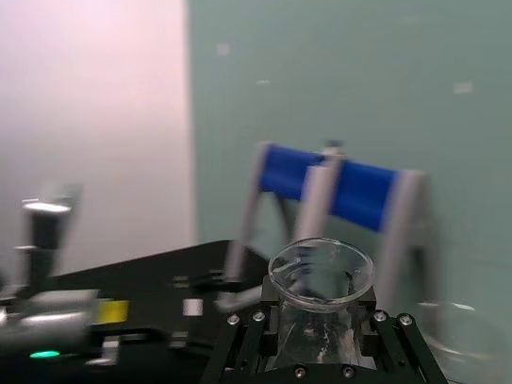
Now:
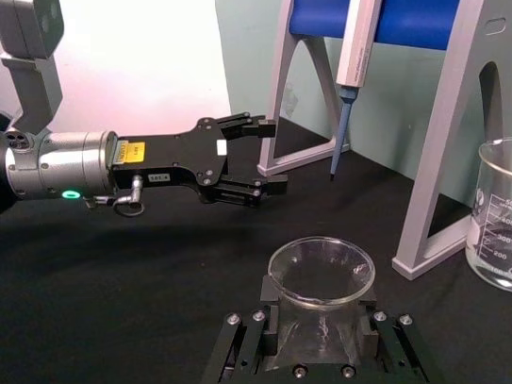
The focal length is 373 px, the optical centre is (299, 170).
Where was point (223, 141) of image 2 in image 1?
[196, 301]
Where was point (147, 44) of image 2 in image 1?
[121, 164]
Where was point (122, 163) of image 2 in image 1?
[100, 324]
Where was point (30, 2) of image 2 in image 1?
[57, 211]
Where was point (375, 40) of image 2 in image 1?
[328, 212]
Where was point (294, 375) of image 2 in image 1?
on the gripper
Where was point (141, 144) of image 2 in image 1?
[119, 303]
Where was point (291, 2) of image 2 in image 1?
[260, 162]
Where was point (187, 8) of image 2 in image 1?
[163, 134]
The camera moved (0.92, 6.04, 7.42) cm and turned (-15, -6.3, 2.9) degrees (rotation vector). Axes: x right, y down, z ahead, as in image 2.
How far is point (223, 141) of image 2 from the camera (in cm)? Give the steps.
Same point in image 1: (196, 301)
Lens distortion: small
Without the rotation = (196, 301) rotated by (15, 6.3, -2.9) degrees = (247, 200)
Shift in y = 200 - 141 = 59 px
Pixels from centre = 200 - 170 = 30 px
Depth = (focal length · move down - pixels from centre · move ahead) / shift = (373 · 6.04 - 30 · 7.42) / 59 = (2252.92 - 222.6) / 59 = 2030.32 / 59 = 34.4 cm
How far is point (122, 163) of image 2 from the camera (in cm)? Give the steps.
Same point in image 1: (100, 324)
Lens distortion: small
Without the rotation = (100, 324) rotated by (15, 6.3, -2.9) degrees = (166, 222)
Shift in y = 222 - 163 = 59 px
Pixels from centre = 222 - 170 = 52 px
Depth = (focal length · move down - pixels from centre · move ahead) / shift = (373 · 6.04 - 52 · 7.42) / 59 = (2252.92 - 385.84) / 59 = 1867.08 / 59 = 31.6 cm
